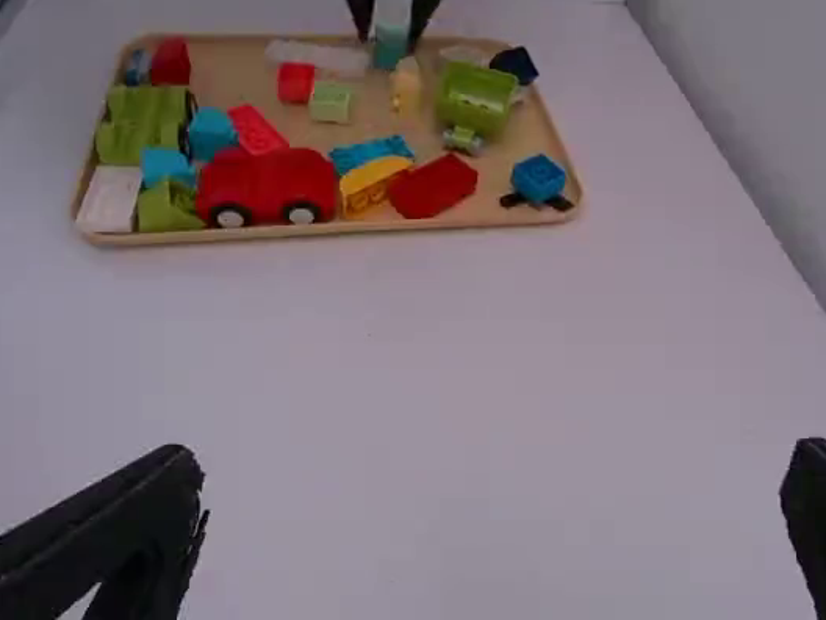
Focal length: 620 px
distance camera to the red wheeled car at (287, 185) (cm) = 43.5
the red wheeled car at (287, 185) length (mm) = 92
